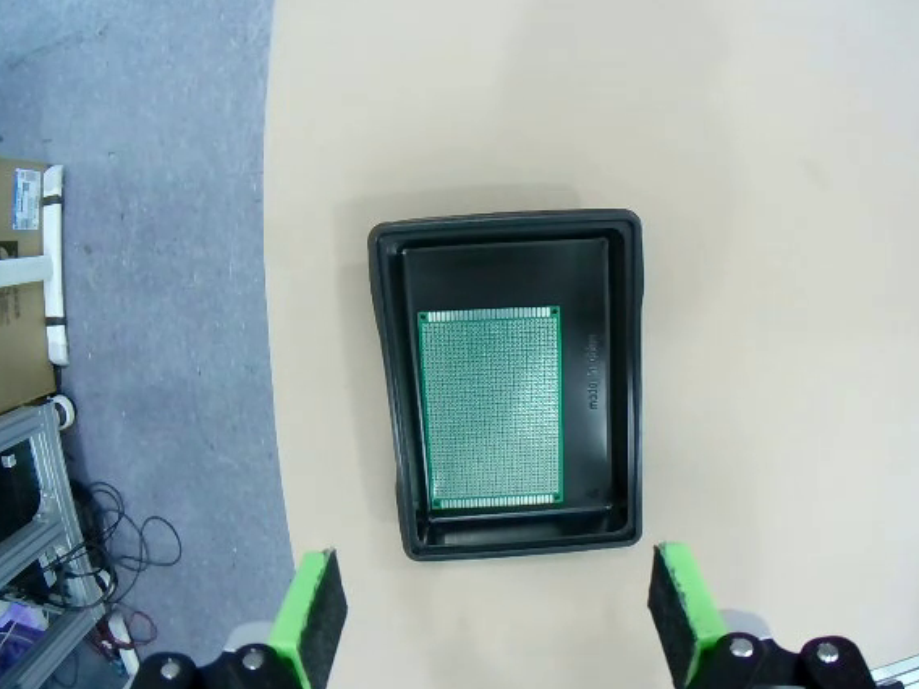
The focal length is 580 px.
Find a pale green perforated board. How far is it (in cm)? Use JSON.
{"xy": [491, 363], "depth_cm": 32.5}
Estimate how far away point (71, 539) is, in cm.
114.0
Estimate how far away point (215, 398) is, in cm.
120.8
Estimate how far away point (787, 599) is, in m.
0.379
